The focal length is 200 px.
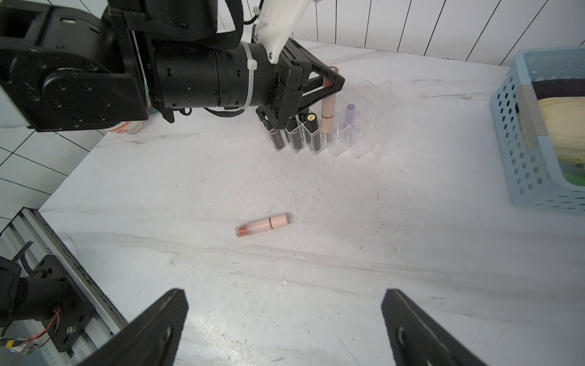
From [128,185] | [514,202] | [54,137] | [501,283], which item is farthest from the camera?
[54,137]

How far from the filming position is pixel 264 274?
335 millimetres

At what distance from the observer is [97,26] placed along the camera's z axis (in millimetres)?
138

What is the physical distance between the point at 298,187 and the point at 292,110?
0.185 meters

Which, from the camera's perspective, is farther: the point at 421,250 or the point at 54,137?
the point at 54,137

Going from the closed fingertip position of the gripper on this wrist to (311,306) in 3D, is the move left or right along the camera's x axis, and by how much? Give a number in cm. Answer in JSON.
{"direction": "right", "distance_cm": 3.9}

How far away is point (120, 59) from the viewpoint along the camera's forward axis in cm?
14.5

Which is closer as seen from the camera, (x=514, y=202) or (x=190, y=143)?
(x=514, y=202)

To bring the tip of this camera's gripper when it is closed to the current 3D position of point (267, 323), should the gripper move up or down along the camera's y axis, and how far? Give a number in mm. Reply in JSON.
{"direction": "down", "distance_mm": 144}

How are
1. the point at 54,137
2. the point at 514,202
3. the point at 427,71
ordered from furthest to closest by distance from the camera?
the point at 54,137
the point at 427,71
the point at 514,202

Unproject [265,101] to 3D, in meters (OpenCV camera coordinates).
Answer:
(-0.020, -0.080, 0.217)

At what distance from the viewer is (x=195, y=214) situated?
1.345 feet

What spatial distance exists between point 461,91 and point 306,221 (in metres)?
0.386

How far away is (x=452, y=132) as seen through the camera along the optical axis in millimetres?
367

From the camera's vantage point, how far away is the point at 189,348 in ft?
1.030

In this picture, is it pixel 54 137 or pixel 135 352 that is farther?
pixel 54 137

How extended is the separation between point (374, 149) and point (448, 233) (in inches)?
6.68

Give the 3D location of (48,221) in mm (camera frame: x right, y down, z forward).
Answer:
(-566, 87, 489)

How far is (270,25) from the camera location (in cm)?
18.4

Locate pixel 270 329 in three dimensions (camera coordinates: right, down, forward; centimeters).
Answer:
(-2.1, 20.0, 30.0)

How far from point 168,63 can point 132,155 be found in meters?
0.478

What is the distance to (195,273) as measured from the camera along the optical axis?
1.182 feet

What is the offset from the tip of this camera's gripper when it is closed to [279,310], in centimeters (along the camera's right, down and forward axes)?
(-0.9, 12.9, 21.3)

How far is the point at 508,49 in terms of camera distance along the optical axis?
0.382 m

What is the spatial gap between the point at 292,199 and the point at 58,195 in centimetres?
60.8

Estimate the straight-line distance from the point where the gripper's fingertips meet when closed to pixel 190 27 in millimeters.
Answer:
174

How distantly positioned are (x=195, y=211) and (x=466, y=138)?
1.696 feet
